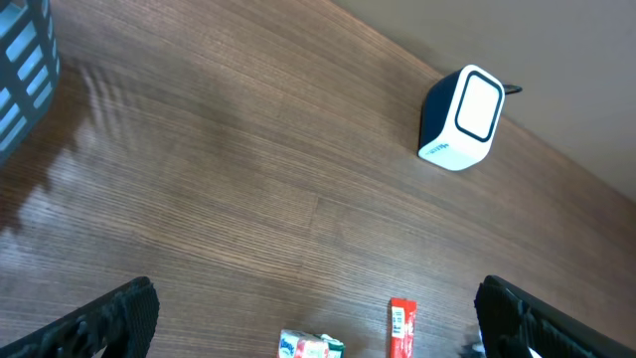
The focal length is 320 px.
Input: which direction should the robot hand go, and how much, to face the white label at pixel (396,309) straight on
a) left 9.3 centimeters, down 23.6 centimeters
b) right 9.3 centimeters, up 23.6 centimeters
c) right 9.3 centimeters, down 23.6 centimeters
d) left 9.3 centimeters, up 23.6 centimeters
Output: c)
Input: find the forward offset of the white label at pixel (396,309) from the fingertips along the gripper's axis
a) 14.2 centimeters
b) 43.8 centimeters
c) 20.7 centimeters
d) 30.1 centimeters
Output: c)
